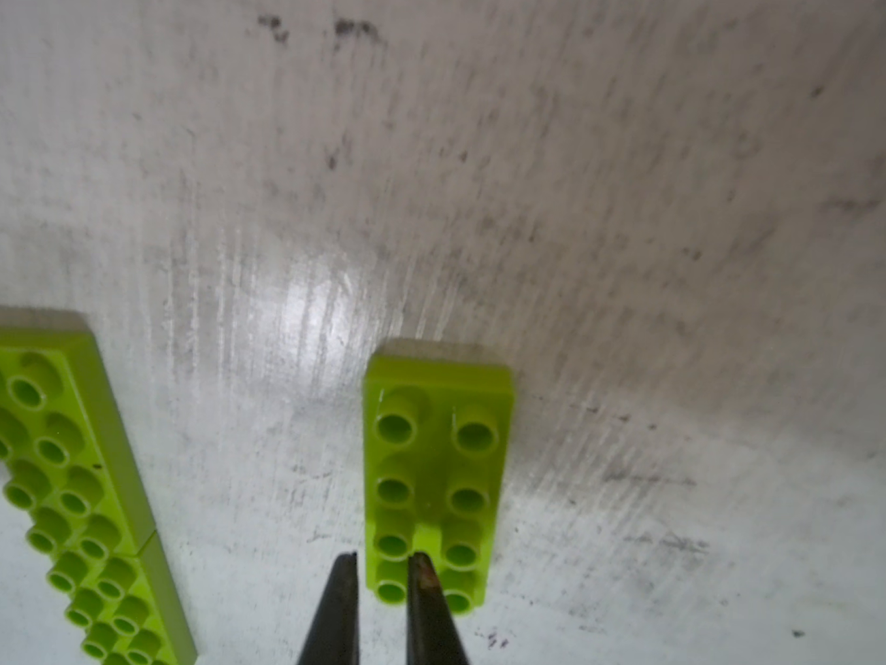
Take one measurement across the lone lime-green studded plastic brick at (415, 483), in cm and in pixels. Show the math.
True size ≈ 3.0 cm
Edges: (364, 479), (500, 492)
Apparent size = sqrt((500 - 364)^2 + (492 - 479)^2) = 137 px
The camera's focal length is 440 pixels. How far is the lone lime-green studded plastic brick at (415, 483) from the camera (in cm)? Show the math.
Distance from the camera = focal length * true size / apparent size = 440 * 3.0 / 137 = 9.6 cm
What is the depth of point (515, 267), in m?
0.090
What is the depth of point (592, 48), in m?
0.074
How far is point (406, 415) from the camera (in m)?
0.089
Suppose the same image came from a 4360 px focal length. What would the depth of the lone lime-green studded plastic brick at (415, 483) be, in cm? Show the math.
Distance from the camera = focal length * true size / apparent size = 4360 * 3.0 / 137 = 95.5 cm
